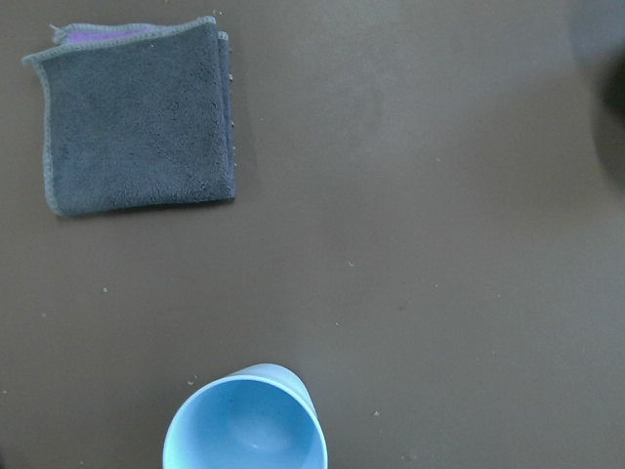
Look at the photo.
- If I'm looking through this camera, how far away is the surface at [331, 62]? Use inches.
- About 12.5 inches
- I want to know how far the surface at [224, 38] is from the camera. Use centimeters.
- About 31.3 centimeters
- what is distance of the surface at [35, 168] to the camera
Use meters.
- About 0.313 meters
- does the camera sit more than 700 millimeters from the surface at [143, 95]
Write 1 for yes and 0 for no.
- 0
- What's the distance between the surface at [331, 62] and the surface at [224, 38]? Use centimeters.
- About 7.6 centimeters
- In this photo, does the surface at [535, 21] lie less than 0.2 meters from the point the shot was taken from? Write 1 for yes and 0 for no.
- 0
